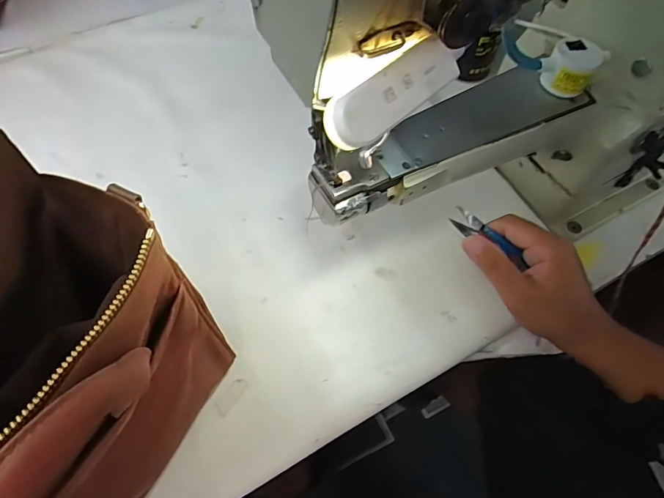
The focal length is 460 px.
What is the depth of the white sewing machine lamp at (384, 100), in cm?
20.9
